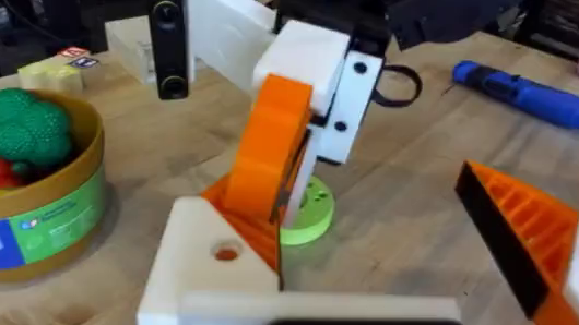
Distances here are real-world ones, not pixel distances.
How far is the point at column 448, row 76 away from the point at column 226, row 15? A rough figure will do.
About 56 cm
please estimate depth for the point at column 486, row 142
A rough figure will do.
About 55 cm
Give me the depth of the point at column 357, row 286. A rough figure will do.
About 34 cm
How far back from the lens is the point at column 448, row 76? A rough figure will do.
About 71 cm
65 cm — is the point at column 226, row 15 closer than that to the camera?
Yes
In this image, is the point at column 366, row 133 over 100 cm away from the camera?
No
